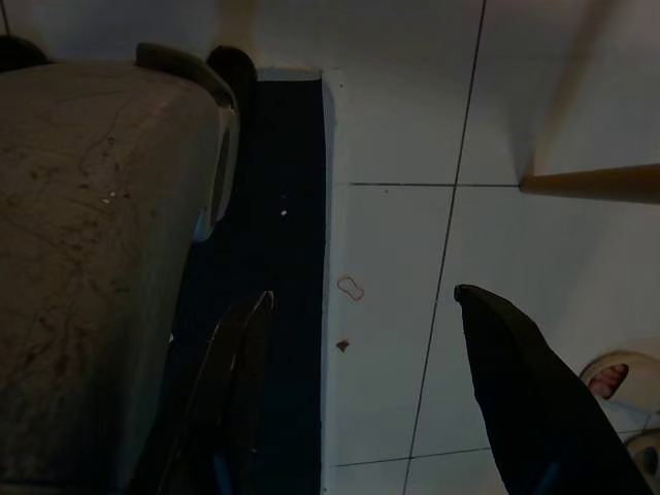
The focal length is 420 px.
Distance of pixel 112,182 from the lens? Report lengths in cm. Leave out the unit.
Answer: 9.6
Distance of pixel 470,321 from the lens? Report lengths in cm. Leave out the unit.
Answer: 10.7
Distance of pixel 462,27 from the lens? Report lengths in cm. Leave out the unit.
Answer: 57.4
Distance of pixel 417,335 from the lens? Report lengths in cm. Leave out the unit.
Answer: 75.0
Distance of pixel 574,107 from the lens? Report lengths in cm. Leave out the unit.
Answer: 62.3
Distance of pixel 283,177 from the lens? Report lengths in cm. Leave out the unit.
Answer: 60.0
